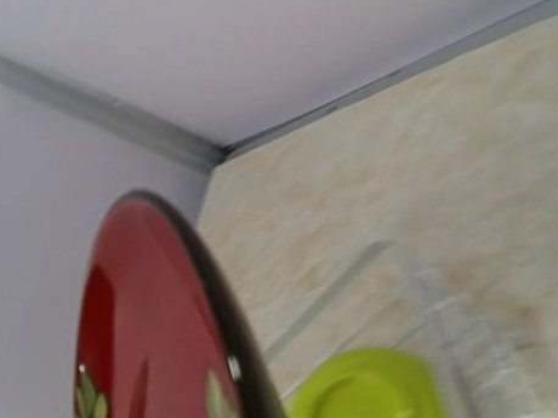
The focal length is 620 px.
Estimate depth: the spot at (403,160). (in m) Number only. 0.530
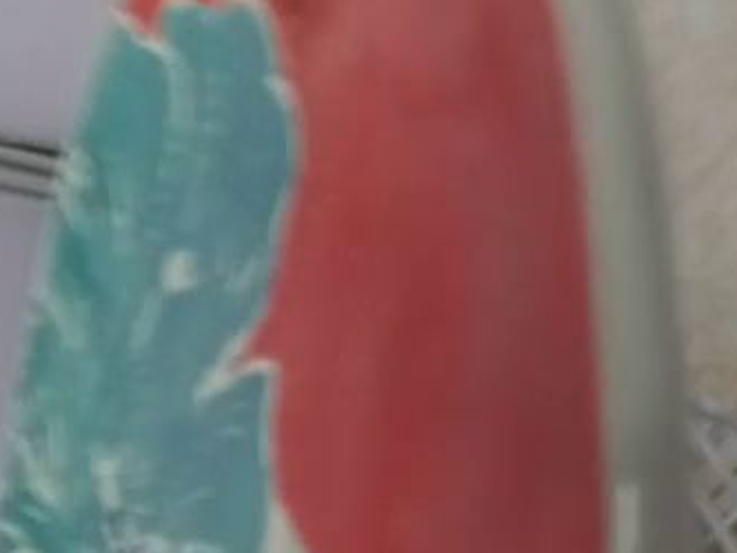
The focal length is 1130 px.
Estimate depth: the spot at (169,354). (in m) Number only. 0.178
